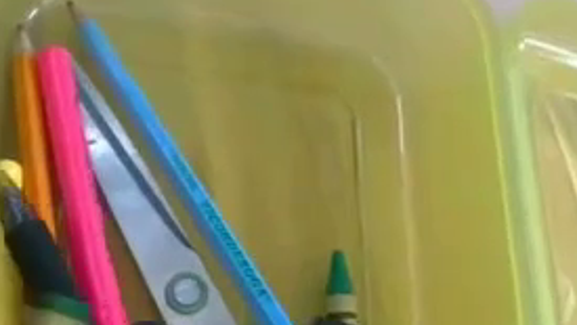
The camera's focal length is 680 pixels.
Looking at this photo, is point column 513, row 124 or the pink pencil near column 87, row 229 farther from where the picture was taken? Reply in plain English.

I'd go with point column 513, row 124.

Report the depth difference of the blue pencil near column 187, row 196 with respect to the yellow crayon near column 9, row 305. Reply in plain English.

My estimate is 3.1 centimeters.

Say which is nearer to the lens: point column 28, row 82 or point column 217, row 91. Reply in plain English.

Point column 28, row 82 sits closer.

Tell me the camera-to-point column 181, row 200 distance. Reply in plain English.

Estimated at 18.5 centimeters.

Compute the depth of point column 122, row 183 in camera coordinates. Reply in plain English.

Roughly 18.1 centimeters.

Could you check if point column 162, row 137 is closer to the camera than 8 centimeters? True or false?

false

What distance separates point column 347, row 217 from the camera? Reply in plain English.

Its depth is about 20.6 centimeters.

